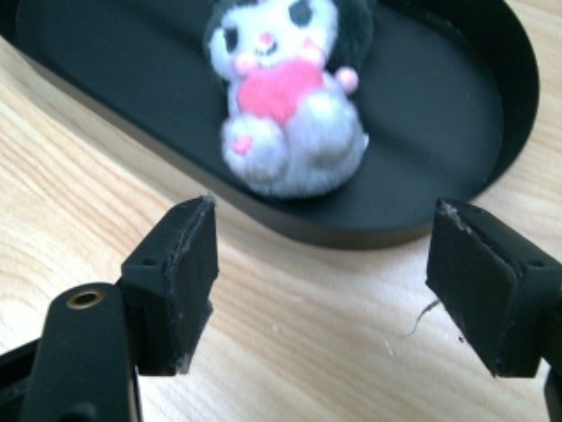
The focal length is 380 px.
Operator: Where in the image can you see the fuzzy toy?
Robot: (290, 113)
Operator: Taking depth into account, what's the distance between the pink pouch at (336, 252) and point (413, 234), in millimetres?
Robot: I'd need a view that shows the pink pouch, and this one doesn't.
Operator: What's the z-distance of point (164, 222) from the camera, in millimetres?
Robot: 90 mm.
